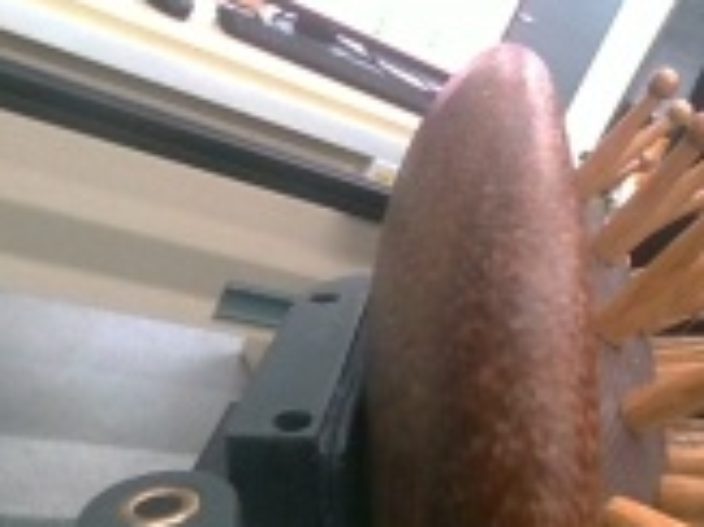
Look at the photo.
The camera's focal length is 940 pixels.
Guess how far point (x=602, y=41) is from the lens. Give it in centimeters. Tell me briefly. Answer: Looking through the camera, point (x=602, y=41) is about 415.3 cm away.
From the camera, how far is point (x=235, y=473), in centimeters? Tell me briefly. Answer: The distance between the lens and point (x=235, y=473) is 8.5 cm.
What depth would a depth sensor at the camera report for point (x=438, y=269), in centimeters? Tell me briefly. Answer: Point (x=438, y=269) lies at roughly 8.3 cm from the camera.
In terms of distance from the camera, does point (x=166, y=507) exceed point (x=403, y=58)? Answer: No
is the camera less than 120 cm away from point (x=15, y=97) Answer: Yes
